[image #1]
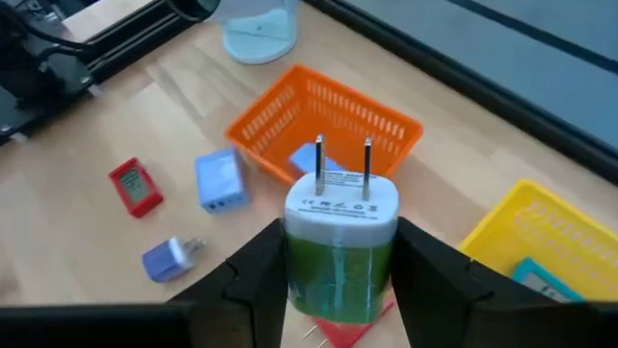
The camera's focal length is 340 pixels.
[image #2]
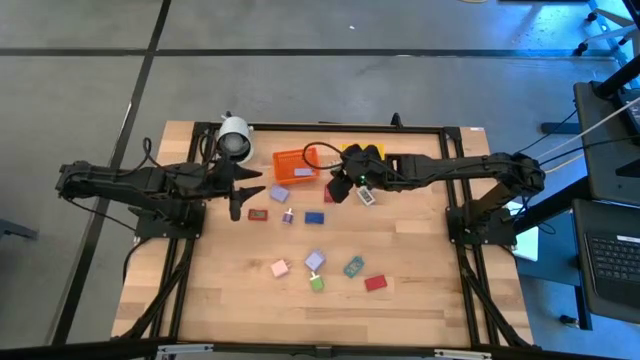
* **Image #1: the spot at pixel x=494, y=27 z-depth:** 1596 mm
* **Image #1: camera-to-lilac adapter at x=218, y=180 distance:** 334 mm
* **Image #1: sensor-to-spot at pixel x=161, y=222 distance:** 351 mm
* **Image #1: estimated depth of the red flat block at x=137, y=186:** 360 mm
